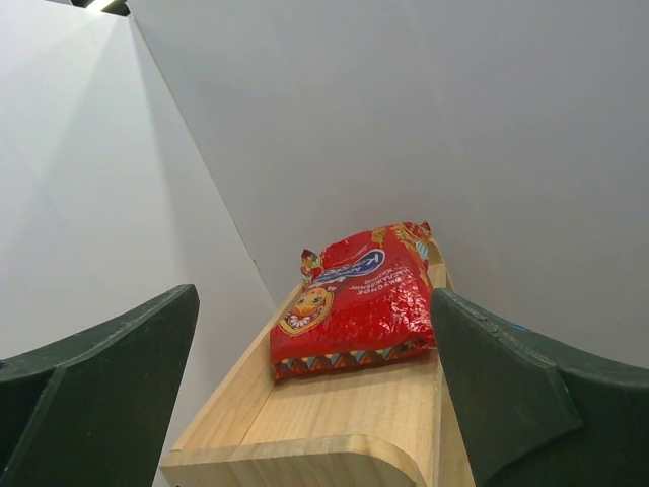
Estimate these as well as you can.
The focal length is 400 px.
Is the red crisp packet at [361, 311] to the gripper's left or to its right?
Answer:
Right
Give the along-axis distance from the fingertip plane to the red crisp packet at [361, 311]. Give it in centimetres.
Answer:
12.6 centimetres
